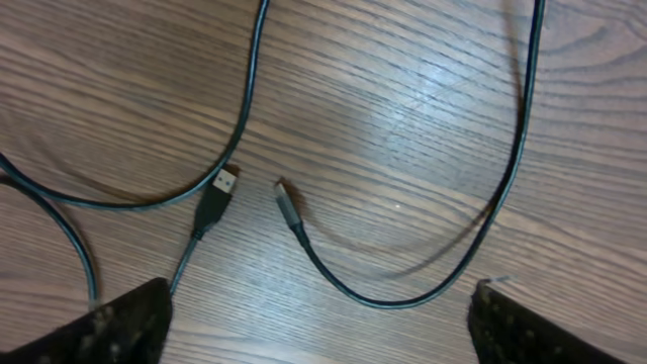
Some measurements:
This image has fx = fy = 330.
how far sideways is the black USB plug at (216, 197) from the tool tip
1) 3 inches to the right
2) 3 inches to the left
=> 2)
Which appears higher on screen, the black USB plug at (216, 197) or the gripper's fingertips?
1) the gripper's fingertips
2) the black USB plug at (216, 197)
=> 2)
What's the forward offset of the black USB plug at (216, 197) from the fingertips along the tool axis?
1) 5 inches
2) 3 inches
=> 1)
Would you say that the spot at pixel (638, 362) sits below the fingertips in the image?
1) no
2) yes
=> 2)
